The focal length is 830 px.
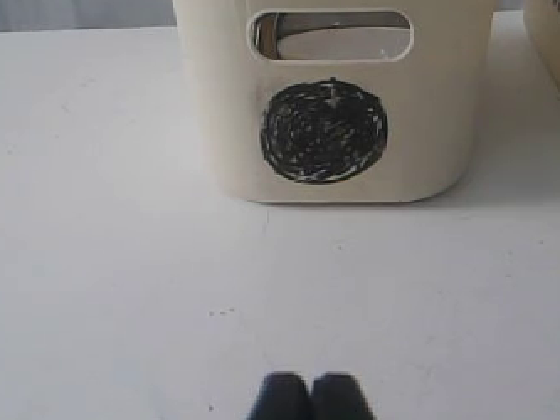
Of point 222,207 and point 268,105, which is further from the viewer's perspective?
point 222,207

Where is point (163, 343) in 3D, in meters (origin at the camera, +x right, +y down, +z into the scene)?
(-0.053, 0.061, 0.382)

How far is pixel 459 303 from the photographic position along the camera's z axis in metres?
0.39

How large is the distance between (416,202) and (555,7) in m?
0.19

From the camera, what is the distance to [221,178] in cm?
47.1

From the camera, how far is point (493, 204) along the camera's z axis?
46.2cm

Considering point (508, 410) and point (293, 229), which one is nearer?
point (508, 410)

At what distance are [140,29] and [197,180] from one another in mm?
253

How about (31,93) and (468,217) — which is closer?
(468,217)

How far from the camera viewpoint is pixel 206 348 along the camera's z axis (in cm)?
37.7

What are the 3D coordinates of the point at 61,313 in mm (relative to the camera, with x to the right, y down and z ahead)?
(-106, 50, 404)

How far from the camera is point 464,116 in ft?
1.45

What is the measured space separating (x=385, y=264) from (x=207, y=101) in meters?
0.13

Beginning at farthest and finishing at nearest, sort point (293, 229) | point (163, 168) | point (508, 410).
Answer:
point (163, 168)
point (293, 229)
point (508, 410)

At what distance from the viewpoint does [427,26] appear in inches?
15.35

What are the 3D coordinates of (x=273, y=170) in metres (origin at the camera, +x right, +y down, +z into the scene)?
(-0.004, -0.021, 0.449)

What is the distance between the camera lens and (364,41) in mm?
409

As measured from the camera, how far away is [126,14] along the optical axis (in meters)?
0.77

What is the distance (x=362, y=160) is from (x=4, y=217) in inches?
8.15

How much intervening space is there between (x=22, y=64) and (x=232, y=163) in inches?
10.92

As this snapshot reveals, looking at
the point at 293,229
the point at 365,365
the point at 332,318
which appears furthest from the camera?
the point at 293,229

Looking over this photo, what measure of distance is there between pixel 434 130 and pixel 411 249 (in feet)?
0.21

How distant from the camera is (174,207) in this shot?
1.567ft
